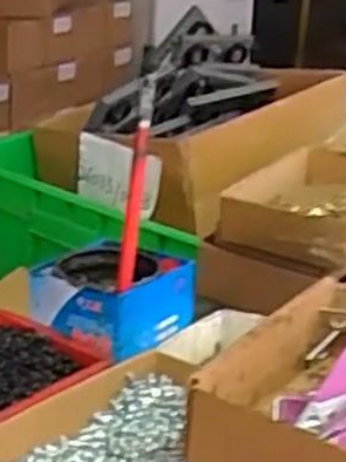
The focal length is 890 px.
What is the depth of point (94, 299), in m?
0.676
